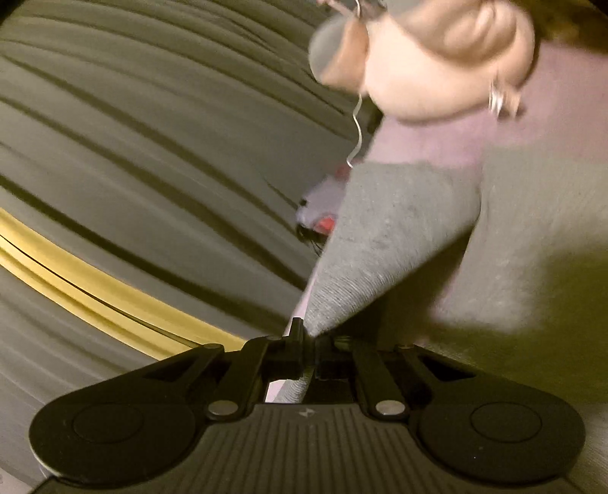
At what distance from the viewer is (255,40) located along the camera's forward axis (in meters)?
0.764

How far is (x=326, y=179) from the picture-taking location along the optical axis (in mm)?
915

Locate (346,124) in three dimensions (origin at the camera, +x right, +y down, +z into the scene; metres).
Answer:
(0.140, -0.497, 0.946)

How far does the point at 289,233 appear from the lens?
980 mm

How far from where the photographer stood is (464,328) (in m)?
0.134

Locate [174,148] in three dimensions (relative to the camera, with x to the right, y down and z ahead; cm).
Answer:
(-43.4, -35.9, 79.0)

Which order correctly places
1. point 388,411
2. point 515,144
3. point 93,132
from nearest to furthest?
1. point 388,411
2. point 515,144
3. point 93,132

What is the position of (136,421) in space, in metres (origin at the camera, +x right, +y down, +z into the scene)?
(-0.037, 0.035, 0.045)

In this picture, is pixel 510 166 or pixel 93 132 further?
pixel 93 132

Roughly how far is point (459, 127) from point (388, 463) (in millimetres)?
233

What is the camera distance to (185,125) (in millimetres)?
786

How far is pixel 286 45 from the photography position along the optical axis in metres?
0.786

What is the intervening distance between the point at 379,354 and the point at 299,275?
942mm

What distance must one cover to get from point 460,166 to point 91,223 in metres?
0.995

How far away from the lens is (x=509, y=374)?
0.332 ft

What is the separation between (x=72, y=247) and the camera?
0.709 metres

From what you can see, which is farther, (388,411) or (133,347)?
(133,347)

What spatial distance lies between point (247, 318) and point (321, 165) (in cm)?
60.0

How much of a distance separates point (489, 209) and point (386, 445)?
15.2 centimetres

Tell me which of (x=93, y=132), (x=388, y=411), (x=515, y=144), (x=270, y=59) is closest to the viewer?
(x=388, y=411)

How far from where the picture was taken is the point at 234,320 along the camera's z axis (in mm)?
917

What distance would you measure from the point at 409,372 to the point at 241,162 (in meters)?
0.916

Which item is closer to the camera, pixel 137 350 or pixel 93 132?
pixel 93 132
